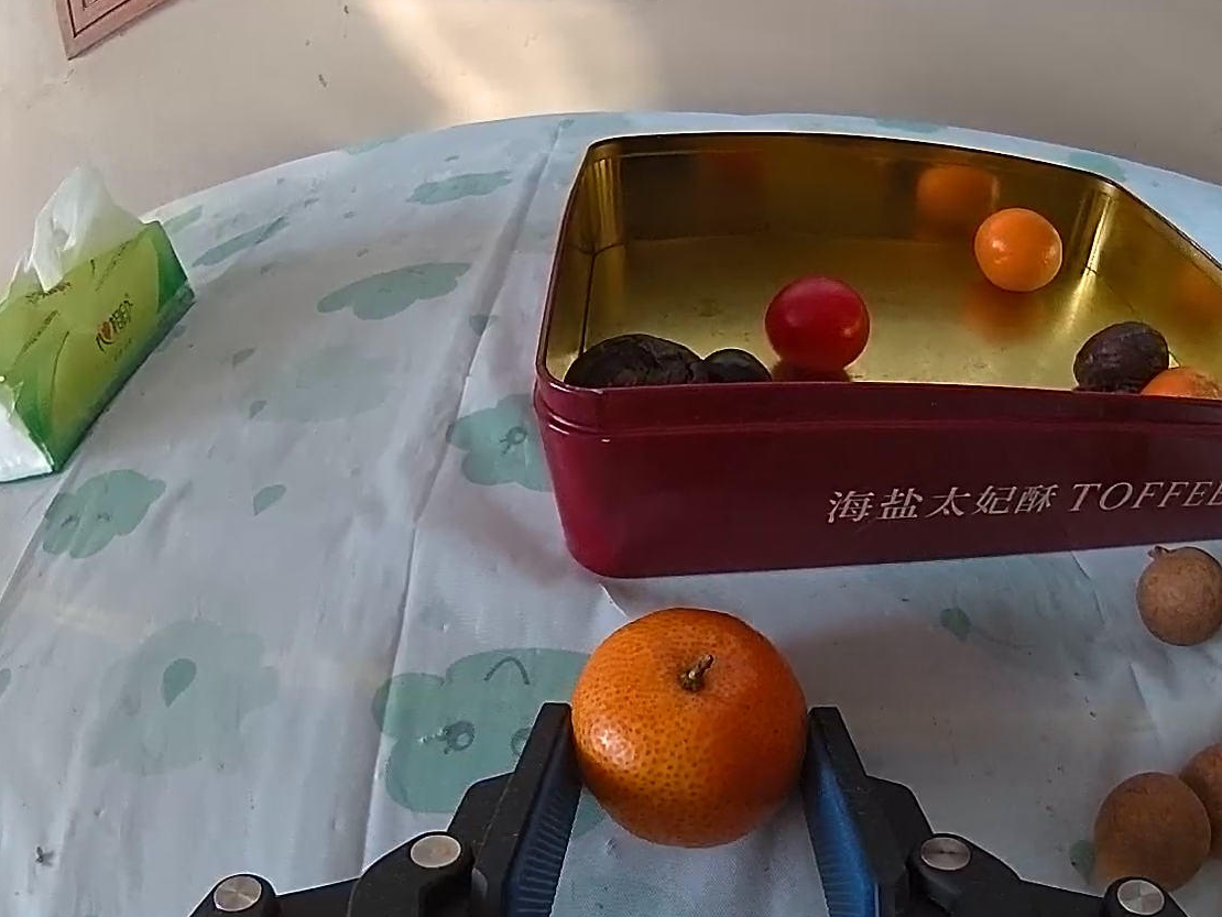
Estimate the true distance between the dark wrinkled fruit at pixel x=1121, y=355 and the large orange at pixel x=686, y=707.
177 mm

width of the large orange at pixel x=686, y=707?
37 mm

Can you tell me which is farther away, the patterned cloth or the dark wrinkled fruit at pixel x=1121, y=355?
the dark wrinkled fruit

